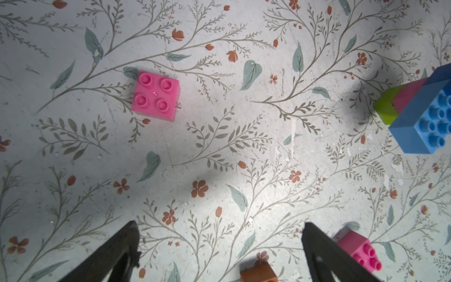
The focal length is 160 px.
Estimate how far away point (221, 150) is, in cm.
15.9
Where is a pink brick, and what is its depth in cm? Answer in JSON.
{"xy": [157, 91], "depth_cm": 13.0}
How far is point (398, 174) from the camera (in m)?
0.205
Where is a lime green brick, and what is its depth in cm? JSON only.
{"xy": [384, 108], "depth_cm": 19.0}
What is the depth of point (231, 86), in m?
0.162
